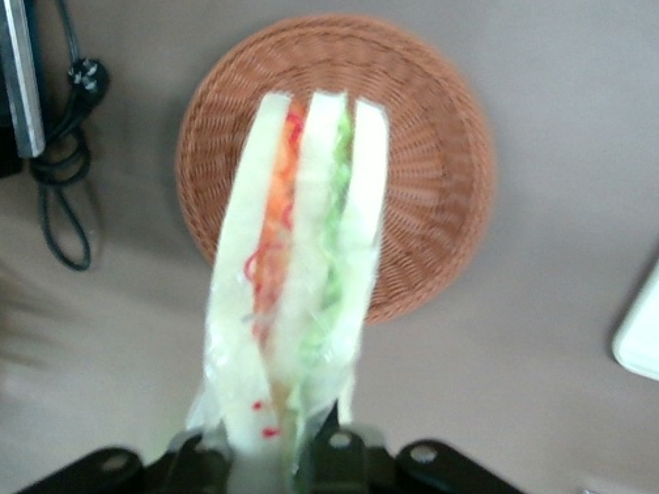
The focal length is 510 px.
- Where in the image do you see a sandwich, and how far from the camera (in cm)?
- (300,290), 13.9 centimeters
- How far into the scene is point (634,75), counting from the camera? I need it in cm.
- 44.9 centimeters.
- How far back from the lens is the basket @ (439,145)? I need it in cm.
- 47.7 centimeters.
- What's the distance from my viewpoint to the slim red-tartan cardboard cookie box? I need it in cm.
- Not visible.
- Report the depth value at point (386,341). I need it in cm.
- 57.0 centimeters.
